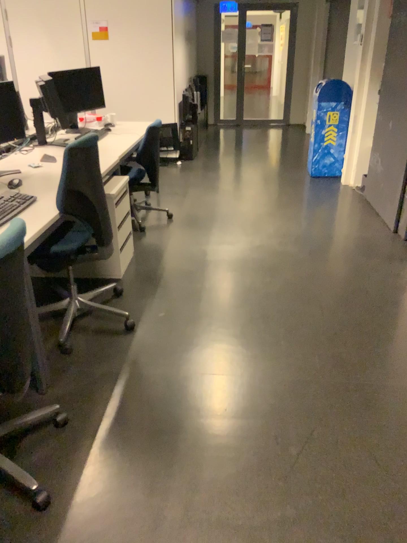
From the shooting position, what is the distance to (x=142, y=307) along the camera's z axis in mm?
2801

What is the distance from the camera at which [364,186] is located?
4.66 meters

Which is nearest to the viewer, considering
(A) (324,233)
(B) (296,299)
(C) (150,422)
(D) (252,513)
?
(D) (252,513)

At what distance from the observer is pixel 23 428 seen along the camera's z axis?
179 centimetres

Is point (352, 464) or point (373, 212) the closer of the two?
point (352, 464)

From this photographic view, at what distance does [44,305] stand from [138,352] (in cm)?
71

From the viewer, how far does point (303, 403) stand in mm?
2041

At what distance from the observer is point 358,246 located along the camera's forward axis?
3.64 metres

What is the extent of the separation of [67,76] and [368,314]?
3.14 m

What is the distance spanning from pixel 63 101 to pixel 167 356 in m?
2.59

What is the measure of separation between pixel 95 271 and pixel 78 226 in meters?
0.76

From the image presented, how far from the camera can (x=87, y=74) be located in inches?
163

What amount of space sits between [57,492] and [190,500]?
0.49 m

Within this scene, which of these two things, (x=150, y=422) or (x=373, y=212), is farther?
(x=373, y=212)

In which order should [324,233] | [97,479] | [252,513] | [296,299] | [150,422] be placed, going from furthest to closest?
[324,233]
[296,299]
[150,422]
[97,479]
[252,513]

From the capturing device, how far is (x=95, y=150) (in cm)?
223

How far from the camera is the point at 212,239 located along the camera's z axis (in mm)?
3770

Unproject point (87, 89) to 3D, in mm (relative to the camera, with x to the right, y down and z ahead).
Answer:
(-1057, -1610, 4148)

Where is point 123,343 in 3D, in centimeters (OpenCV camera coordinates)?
(-43, 42, 247)

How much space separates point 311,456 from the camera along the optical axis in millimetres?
1778

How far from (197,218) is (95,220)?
1976 millimetres

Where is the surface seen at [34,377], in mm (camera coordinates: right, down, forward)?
(-690, 458, 1858)

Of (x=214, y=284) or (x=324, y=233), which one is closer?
(x=214, y=284)
